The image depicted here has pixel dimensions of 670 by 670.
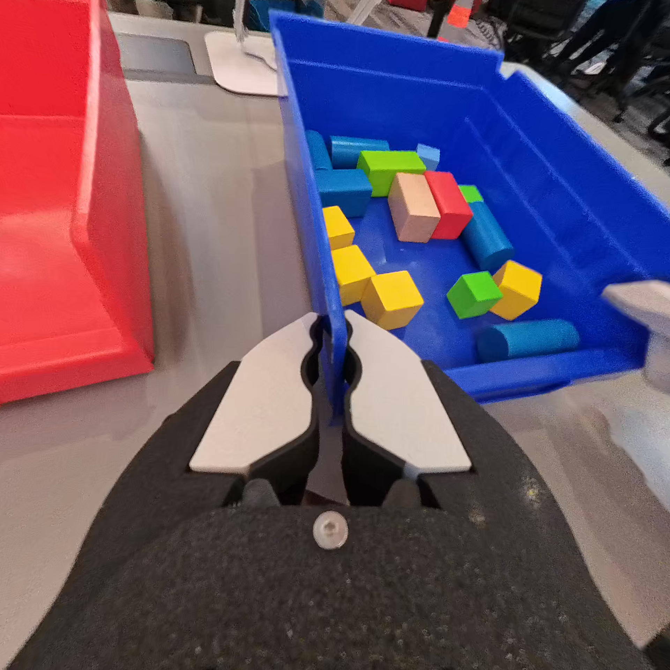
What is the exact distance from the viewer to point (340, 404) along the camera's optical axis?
0.134 m

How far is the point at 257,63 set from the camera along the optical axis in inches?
15.03

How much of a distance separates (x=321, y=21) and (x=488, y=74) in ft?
0.519

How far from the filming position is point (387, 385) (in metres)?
0.085

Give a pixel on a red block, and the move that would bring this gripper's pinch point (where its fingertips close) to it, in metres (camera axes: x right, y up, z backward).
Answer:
[449,205], offset (0.102, 0.104, -0.103)

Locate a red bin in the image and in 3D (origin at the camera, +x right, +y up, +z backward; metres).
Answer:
[54, 217], at (-0.208, 0.087, -0.208)

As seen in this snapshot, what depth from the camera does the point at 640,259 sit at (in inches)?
6.80

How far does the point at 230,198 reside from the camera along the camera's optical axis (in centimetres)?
25.5

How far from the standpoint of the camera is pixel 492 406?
7.88 inches

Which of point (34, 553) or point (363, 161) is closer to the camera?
point (34, 553)

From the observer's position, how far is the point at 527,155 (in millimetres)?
235

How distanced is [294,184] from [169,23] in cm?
43.4

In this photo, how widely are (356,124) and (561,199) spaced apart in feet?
0.637

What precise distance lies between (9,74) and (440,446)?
0.402 meters

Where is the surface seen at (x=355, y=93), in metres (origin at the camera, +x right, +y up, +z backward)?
(0.018, 0.221, -0.258)

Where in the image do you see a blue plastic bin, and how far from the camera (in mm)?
(399, 90), 262 mm

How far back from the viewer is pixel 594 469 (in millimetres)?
190

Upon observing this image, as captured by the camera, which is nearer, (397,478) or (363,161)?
(397,478)

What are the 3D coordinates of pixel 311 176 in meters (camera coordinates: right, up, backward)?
(-0.011, 0.077, -0.137)

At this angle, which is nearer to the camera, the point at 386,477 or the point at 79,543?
the point at 386,477
